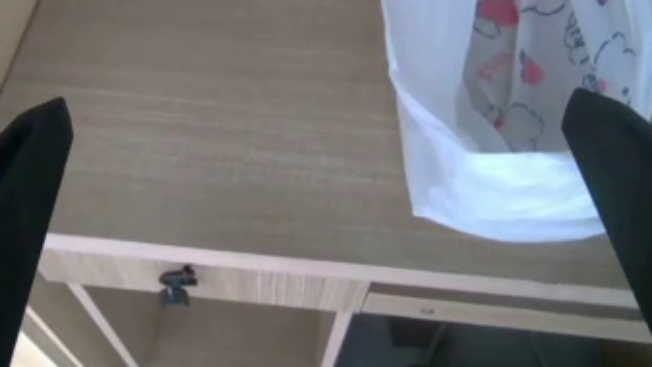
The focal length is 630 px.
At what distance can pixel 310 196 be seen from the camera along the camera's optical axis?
1.543ft

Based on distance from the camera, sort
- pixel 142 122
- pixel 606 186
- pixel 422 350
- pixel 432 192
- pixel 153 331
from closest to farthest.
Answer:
1. pixel 606 186
2. pixel 432 192
3. pixel 142 122
4. pixel 153 331
5. pixel 422 350

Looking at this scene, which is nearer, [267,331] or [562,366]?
[267,331]

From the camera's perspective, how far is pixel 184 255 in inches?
17.63

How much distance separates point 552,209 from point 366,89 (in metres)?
0.18

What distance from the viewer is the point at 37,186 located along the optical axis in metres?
0.10

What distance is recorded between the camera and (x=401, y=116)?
0.47 metres

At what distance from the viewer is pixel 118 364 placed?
930 millimetres

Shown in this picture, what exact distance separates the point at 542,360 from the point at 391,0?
849 millimetres

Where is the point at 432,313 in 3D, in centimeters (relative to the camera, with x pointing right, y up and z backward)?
(8.8, -11.1, -57.6)

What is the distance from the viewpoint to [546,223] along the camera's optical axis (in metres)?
0.42

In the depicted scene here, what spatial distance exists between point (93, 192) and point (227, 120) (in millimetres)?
114

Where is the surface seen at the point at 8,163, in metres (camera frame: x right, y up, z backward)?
(-0.050, 0.003, -0.098)

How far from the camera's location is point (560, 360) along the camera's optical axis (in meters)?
1.13

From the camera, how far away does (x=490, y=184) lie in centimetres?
39.9

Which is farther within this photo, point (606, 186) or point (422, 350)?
point (422, 350)

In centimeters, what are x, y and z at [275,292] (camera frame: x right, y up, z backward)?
(-4.4, -9.0, -53.7)

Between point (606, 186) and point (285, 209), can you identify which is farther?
point (285, 209)

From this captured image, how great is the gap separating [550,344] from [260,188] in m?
0.84

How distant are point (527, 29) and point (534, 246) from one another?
7.56 inches

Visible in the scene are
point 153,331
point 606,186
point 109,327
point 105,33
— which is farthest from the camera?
point 153,331

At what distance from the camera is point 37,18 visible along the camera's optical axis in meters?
0.53

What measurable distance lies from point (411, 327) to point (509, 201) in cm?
77.0
